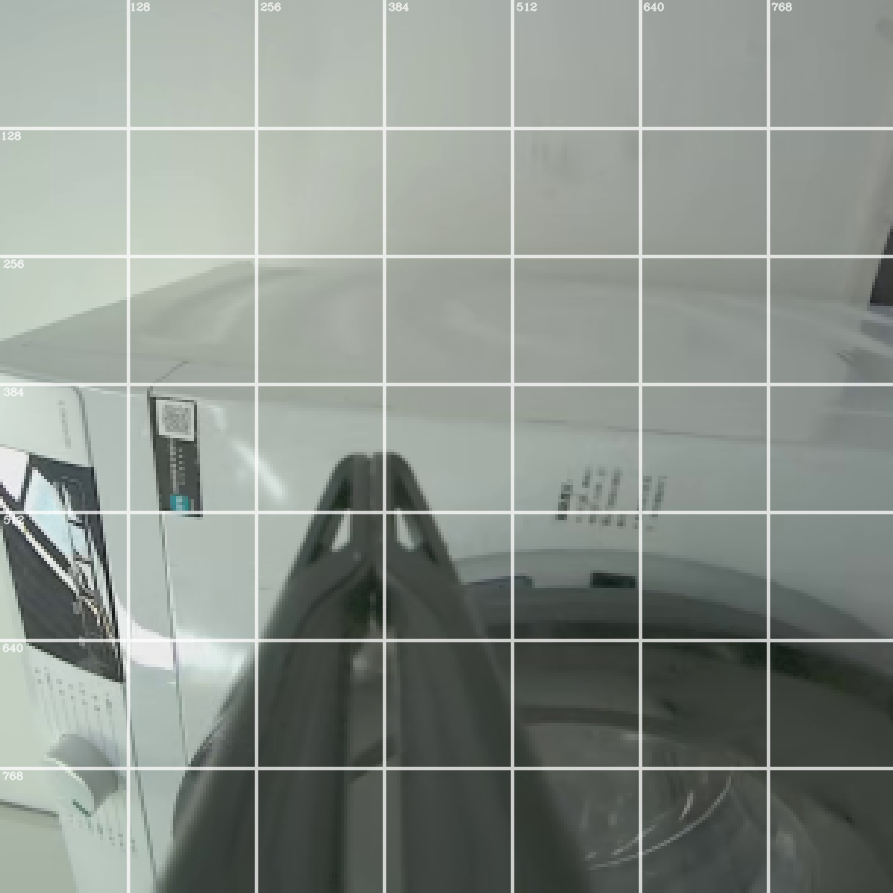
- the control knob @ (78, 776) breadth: 0.052m
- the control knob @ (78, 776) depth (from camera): 0.424m
